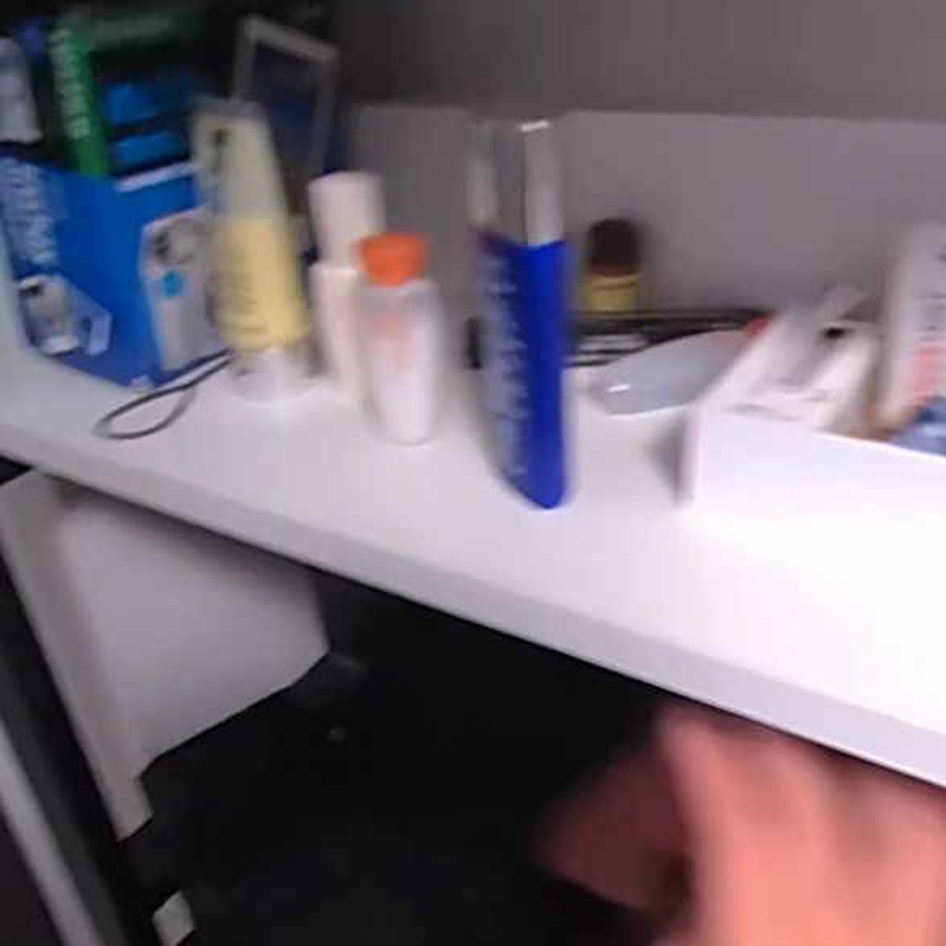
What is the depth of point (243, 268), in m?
0.32
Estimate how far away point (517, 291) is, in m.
0.25
